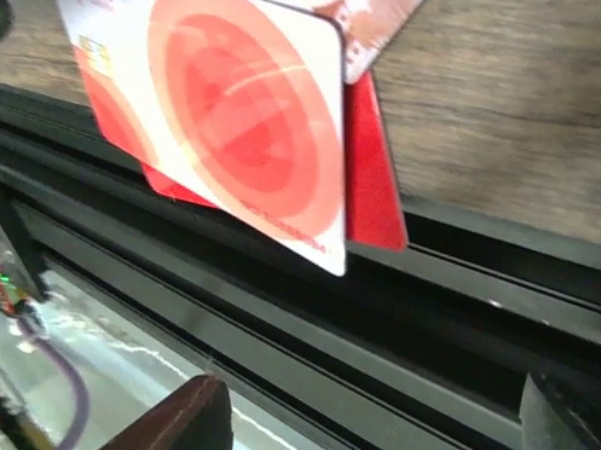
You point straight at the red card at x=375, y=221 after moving 0.00 m left and 0.03 m up.
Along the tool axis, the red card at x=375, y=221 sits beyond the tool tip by 0.02 m.
